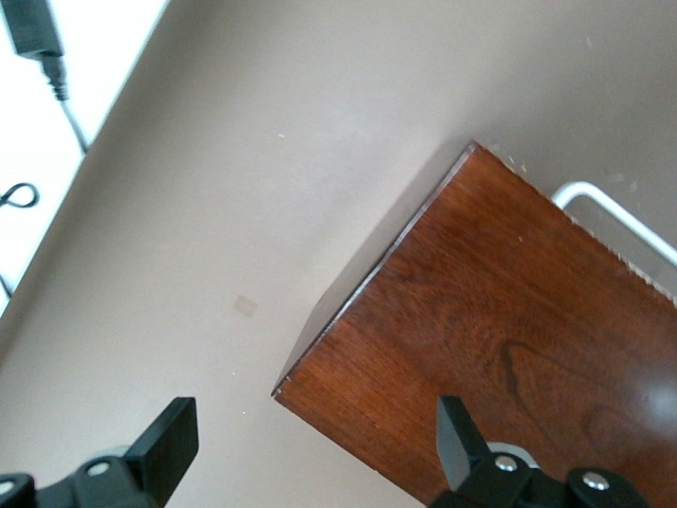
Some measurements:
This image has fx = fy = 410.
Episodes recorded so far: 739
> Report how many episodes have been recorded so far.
So far, 739 episodes have been recorded.
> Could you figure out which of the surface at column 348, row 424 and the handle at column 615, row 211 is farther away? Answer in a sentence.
Comparing how far the surface at column 348, row 424 and the handle at column 615, row 211 are from the camera, the farther is the handle at column 615, row 211.
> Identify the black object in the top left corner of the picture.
It is a black box-shaped plug or power adapter with a cable coming out of it.
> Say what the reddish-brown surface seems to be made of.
It seems to be made of wood, or something with a wood-grain finish.
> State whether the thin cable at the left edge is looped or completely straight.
Looped
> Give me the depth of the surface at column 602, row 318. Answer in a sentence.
The depth of the surface at column 602, row 318 is 296 mm.
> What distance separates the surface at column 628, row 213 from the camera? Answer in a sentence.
The camera sees the surface at column 628, row 213 at a depth of 472 mm.
